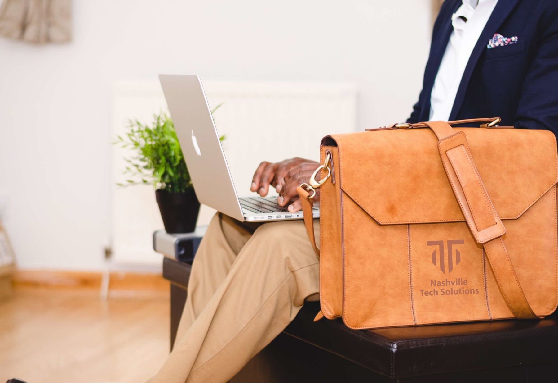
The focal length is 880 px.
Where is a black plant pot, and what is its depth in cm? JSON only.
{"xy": [178, 210], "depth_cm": 190.0}
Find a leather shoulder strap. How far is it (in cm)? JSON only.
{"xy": [480, 213], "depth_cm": 121.3}
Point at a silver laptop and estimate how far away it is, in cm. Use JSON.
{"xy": [212, 155], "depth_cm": 140.1}
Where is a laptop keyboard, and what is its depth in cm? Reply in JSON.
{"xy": [262, 204], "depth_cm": 150.7}
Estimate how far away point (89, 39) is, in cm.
261.9
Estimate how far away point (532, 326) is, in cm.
124.2
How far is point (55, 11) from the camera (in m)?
2.529
